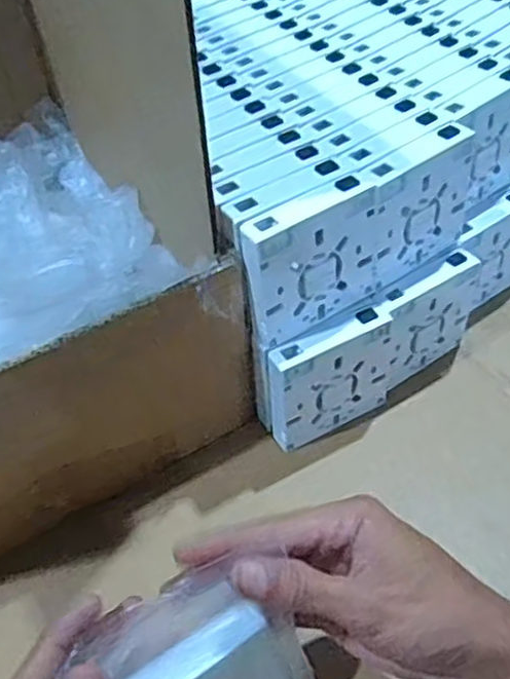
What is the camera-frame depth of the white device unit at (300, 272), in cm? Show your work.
Edge pixels: (368, 173), (262, 349)
True size across the line of sight ≈ 12.6 cm
Apparent size = √((368 − 262)² + (349 − 173)²) = 205 px
Focal length ≈ 730 px
Distance from the camera = focal length × true size / apparent size = 730 × 12.6 / 205 = 44.9 cm
